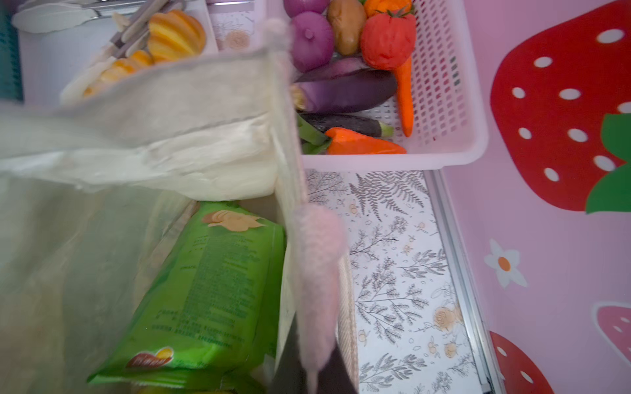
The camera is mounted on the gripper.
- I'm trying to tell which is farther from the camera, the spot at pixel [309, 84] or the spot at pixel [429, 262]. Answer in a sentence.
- Measured from the camera, the farther of the spot at pixel [309, 84] and the spot at pixel [429, 262] is the spot at pixel [429, 262].
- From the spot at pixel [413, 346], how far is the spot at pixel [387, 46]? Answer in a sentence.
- As the crow flies, the spot at pixel [413, 346] to the spot at pixel [387, 46] is 15.0 in.
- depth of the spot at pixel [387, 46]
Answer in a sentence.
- The spot at pixel [387, 46] lies at roughly 11.4 in from the camera.
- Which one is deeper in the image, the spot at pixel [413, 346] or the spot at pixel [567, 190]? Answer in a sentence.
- Comparing the spot at pixel [413, 346] and the spot at pixel [567, 190], the more distant object is the spot at pixel [413, 346].
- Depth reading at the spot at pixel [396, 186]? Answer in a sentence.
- The spot at pixel [396, 186] sits 13.6 in from the camera.
